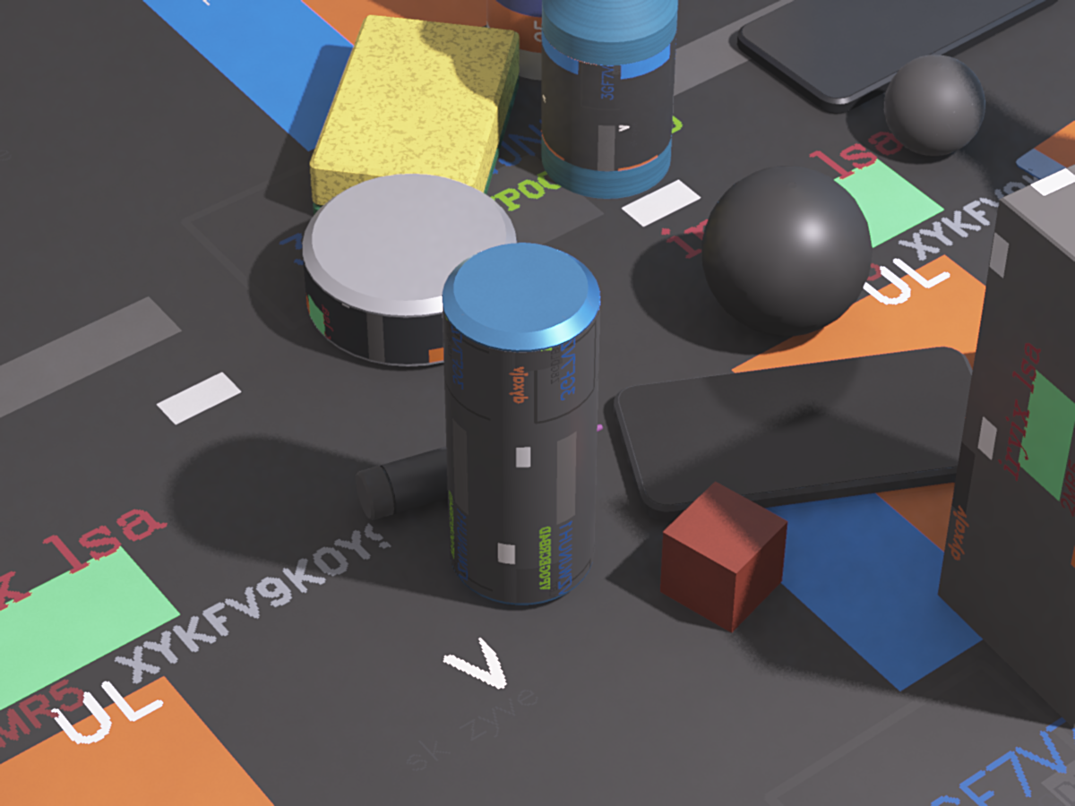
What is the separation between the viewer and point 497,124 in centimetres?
115.4

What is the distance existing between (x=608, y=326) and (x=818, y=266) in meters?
0.10

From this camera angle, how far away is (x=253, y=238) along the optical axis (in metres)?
1.13

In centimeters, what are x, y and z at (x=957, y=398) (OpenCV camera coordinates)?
(16.2, -0.2, 105.0)

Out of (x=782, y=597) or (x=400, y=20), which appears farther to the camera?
(x=400, y=20)

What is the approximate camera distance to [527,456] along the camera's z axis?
0.93m

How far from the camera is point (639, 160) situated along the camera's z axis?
44.79 inches

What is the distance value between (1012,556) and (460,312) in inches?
8.21

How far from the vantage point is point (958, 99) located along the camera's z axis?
113.9 centimetres

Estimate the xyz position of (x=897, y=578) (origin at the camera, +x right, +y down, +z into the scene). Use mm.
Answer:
(132, 64, 994)

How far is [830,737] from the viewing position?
0.94 metres

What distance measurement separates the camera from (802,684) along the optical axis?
0.96m

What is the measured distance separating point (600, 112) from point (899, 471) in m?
0.20

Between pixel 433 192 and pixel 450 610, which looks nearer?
pixel 450 610

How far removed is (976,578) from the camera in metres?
0.96

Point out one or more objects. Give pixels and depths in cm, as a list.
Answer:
- ball [786, 251]: 104.0 cm
- sponge [417, 105]: 114.6 cm

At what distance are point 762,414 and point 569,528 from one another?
11.9cm

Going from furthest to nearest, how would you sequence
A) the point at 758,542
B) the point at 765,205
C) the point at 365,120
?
the point at 365,120 → the point at 765,205 → the point at 758,542
